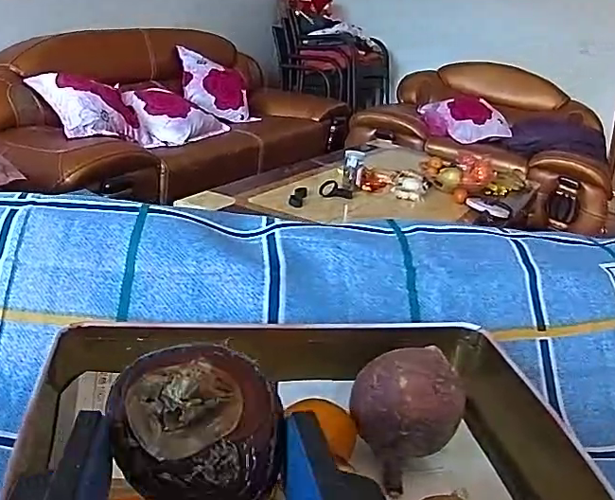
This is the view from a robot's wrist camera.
In camera coordinates, the surface at x=91, y=28 has a depth of 276 cm.
From the viewpoint of this photo, the surface at x=573, y=139 is 308 cm away.
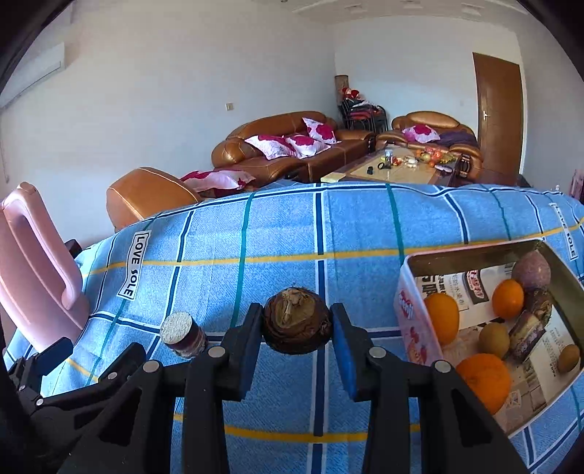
In camera coordinates, the surface at x=479, y=253 has a depth of 16 cm.
From the viewpoint of this photo, the surface at x=463, y=150 is 204 cm away.
